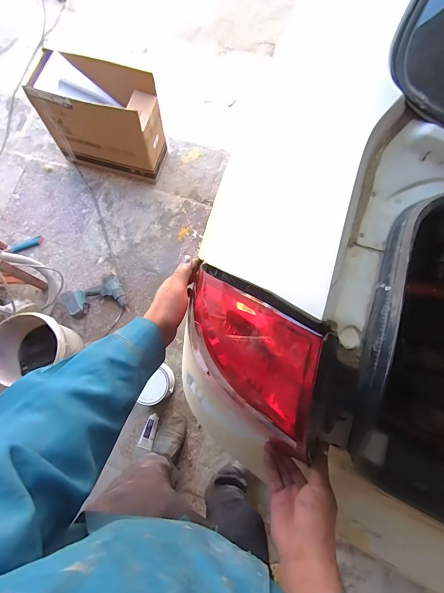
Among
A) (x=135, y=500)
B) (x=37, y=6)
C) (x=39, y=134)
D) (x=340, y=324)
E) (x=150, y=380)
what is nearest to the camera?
(x=340, y=324)

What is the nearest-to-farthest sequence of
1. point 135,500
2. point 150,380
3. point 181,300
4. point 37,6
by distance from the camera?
1. point 181,300
2. point 135,500
3. point 150,380
4. point 37,6

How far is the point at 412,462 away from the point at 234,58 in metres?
2.334

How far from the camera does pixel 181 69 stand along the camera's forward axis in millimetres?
1969

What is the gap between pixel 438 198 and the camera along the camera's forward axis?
0.354 m

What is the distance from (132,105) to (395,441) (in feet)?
4.705

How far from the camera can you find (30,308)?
1339mm

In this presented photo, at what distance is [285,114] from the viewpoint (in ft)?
5.753

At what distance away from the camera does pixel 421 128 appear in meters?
0.377

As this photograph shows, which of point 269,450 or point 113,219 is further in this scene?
point 113,219

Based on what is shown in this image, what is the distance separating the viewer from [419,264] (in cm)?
69.8

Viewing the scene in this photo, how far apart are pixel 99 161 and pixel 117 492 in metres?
1.439

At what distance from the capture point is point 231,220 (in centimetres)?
53.3

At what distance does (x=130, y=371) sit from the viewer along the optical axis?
0.430 metres

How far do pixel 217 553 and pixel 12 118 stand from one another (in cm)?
210.3

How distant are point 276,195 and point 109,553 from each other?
499mm

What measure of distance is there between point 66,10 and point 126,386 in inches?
106.80

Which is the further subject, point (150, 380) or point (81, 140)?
point (81, 140)

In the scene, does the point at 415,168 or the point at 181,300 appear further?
the point at 181,300

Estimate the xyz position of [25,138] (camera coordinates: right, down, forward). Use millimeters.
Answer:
(-977, -787, 1653)

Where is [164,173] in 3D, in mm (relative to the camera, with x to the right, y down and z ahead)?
(-281, -602, 1624)

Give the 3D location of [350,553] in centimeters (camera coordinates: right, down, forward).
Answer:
(47.3, 94.9, 122.3)

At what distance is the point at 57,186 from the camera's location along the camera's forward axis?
5.234ft
